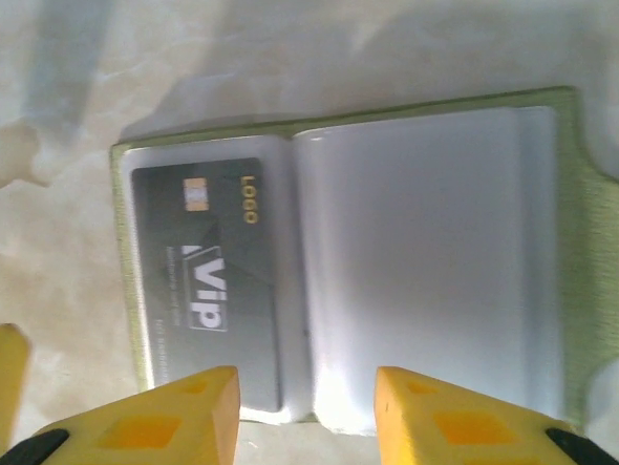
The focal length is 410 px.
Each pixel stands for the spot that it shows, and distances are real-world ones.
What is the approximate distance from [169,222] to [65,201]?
0.190 feet

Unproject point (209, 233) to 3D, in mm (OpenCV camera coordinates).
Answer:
(-34, 0, 140)

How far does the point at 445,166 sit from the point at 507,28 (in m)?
0.04

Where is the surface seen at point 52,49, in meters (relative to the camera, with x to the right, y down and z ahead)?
(-0.102, -0.073, 0.161)

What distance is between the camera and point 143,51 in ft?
0.49

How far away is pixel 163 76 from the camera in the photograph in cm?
15.0

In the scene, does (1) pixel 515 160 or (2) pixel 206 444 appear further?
(1) pixel 515 160

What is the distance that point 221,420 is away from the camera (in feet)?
0.25

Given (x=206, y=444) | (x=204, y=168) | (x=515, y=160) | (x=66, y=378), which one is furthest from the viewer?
(x=66, y=378)

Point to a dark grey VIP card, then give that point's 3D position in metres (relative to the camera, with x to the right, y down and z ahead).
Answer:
[206, 278], at (-0.036, 0.016, 0.143)

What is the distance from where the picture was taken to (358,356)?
132mm

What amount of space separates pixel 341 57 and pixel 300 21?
1.8 centimetres

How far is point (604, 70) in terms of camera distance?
0.372 feet

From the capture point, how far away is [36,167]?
0.561 feet

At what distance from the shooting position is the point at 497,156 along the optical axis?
0.12 meters

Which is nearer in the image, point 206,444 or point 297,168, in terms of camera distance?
point 206,444

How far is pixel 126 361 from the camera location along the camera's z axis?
0.558ft

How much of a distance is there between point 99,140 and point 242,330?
0.09 m
